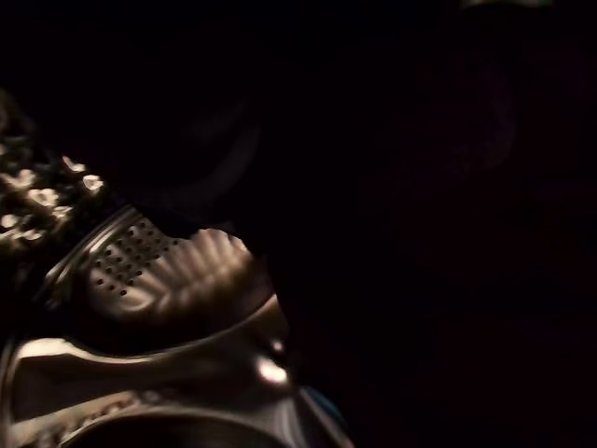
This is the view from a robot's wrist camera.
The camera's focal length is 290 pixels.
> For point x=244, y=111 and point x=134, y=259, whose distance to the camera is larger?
point x=134, y=259
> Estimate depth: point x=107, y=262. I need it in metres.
0.389
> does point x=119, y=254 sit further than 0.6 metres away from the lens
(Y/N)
N
